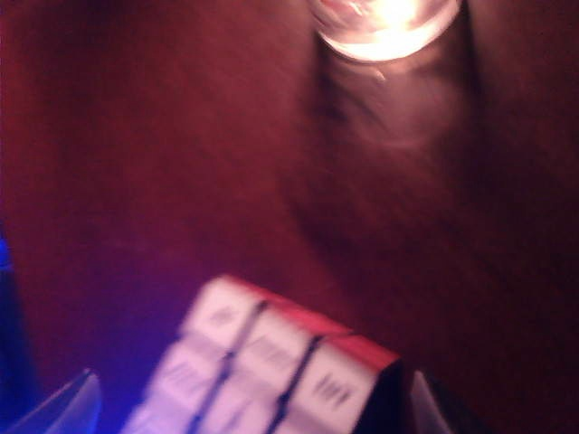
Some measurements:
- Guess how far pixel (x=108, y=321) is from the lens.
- About 20.5 centimetres
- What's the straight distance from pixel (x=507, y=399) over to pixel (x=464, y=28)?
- About 15.8 centimetres
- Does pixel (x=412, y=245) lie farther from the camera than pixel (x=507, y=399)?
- Yes
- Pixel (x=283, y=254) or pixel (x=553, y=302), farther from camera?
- Pixel (x=283, y=254)
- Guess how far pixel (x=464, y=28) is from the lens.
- About 19.1 centimetres
